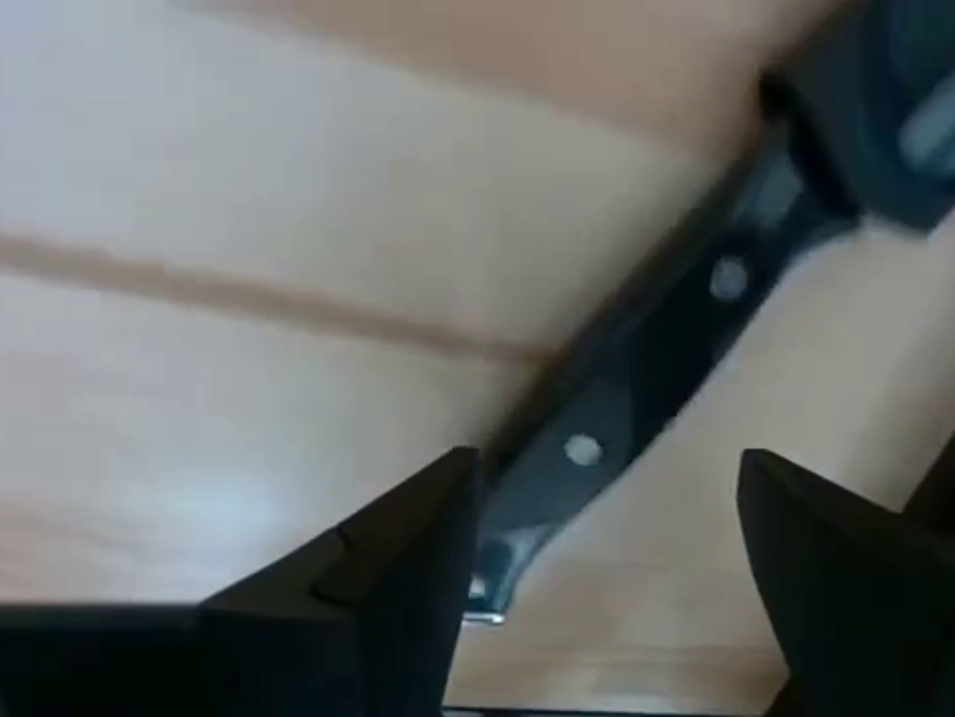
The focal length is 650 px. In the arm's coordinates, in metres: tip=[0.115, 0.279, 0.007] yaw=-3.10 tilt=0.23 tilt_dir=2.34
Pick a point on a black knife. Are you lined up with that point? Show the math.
Black knife: at (659, 391)
Where the gripper would land: (604, 450)
Offset right in the picture ≈ 0.009 m
Offset up in the picture ≈ 0.012 m
Picture right, in the arm's axes = (cos(yaw), sin(yaw)) = (cos(-3.10), sin(-3.10)) = (-0.999, -0.042)
Picture up, in the arm's axes = (-sin(yaw), cos(yaw)) = (0.042, -0.999)
Move = offset right × picture right + offset up × picture up = 0.009 × (-0.999, -0.042) + 0.012 × (0.042, -0.999) = (-0.008, -0.012) m
Goal = tip + move = (0.115, 0.279) + (-0.008, -0.012) = (0.107, 0.267) m
Length of the move = √((-0.008)² + (-0.012)²) = 0.014 m
Lined up (within 0.02 m)? 0.014 < 0.02, so yes
